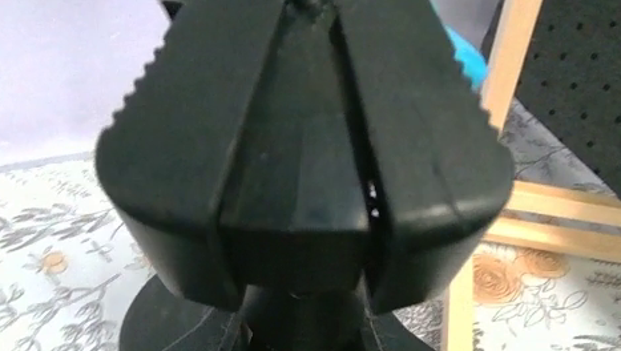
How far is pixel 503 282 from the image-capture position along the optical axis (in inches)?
12.87

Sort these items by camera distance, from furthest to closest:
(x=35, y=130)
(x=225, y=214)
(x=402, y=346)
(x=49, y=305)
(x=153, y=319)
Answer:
(x=35, y=130) → (x=49, y=305) → (x=153, y=319) → (x=402, y=346) → (x=225, y=214)

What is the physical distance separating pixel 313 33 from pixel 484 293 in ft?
0.946

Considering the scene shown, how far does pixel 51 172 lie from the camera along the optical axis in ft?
1.275

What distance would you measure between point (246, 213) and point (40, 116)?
15.44 inches

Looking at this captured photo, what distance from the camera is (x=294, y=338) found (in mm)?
94

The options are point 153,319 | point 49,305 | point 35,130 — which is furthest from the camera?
point 35,130

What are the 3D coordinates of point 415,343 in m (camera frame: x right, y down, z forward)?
(0.018, 0.030, 0.098)

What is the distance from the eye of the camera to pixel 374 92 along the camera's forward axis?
0.057 meters

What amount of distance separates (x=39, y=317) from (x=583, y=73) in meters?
0.350

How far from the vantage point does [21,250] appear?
13.09 inches

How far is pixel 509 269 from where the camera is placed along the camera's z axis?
0.336 metres

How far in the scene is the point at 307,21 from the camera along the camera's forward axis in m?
0.063

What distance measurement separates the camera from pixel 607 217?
31.9cm

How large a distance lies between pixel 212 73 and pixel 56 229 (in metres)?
0.325

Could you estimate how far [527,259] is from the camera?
34.2 cm

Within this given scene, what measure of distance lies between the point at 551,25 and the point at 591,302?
185 mm

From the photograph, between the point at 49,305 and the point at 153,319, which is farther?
the point at 49,305

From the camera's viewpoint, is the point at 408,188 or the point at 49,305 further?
the point at 49,305

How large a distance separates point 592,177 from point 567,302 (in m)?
0.125

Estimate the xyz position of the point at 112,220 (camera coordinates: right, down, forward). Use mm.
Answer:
(-123, 28, 355)

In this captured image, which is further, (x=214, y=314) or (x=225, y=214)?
(x=214, y=314)

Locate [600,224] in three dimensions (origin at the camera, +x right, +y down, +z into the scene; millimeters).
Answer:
(165, 28, 322)
